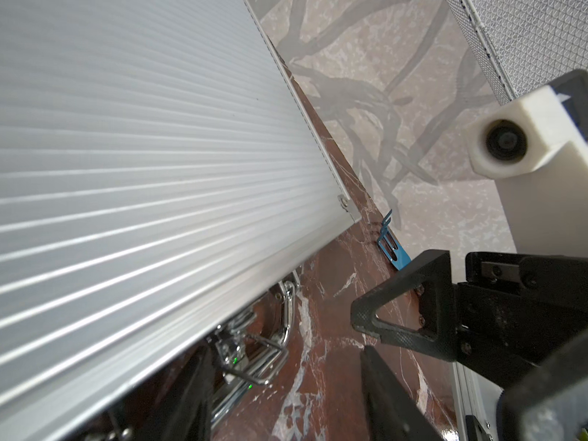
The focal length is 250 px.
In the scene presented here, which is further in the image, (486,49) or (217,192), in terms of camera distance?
(486,49)

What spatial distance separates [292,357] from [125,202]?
13.2 centimetres

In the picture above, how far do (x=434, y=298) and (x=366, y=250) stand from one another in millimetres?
155

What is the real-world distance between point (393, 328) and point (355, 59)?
390 millimetres

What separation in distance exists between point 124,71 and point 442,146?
434 millimetres

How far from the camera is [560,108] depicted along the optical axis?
10.2cm

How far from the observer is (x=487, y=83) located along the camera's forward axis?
34.3cm

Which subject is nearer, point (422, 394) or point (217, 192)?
point (217, 192)

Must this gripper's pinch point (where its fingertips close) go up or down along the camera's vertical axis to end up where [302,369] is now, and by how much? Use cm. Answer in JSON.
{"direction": "down", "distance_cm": 4.0}

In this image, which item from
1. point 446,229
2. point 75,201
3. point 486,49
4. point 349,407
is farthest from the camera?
point 446,229

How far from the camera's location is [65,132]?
69mm

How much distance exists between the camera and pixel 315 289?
20.4cm

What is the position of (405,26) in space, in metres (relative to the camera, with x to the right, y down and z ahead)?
(0.162, -0.263, 0.352)

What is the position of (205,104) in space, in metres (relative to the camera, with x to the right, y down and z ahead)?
(-0.039, -0.048, 0.111)

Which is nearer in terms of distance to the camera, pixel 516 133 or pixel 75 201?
pixel 75 201

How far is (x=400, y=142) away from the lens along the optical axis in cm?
41.5

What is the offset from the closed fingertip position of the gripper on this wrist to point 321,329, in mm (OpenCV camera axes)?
(18, 28, 94)

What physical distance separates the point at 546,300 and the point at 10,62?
21.1 cm

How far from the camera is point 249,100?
0.427ft

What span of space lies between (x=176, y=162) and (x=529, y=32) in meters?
0.46

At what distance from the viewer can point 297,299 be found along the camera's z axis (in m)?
0.18

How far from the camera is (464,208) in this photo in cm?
42.0

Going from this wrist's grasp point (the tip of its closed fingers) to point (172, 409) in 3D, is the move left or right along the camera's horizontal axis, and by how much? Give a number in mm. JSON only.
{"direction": "left", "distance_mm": 34}

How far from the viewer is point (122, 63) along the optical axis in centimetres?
9.0

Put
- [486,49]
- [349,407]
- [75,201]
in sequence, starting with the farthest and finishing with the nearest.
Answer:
[486,49], [349,407], [75,201]

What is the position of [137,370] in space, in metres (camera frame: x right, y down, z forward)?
(-0.043, 0.038, 0.069)

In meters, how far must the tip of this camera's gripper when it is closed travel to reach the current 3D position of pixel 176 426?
0.04
